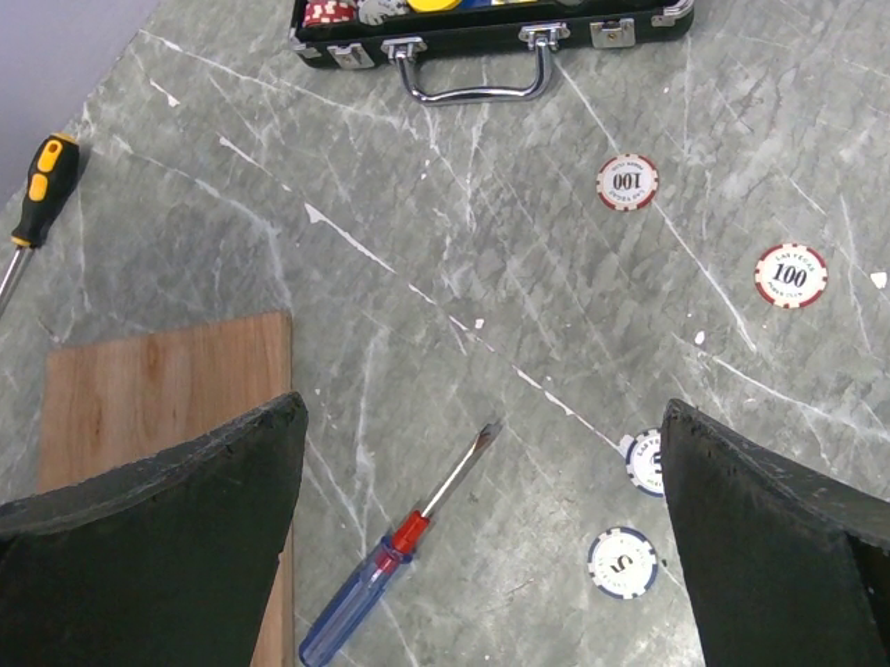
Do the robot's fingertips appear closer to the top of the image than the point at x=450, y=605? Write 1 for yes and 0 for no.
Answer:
1.
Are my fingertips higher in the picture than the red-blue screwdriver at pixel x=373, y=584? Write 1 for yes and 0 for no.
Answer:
1.
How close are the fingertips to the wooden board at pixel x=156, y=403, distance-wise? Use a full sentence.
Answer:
The gap between the jaw tips and the wooden board at pixel x=156, y=403 is about 39.7 cm.
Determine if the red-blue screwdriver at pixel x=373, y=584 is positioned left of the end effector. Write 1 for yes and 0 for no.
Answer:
1
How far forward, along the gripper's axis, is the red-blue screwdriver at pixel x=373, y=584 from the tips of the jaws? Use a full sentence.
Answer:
Measured along the approach axis, the fingertips are short of the red-blue screwdriver at pixel x=373, y=584 by 3.5 cm.
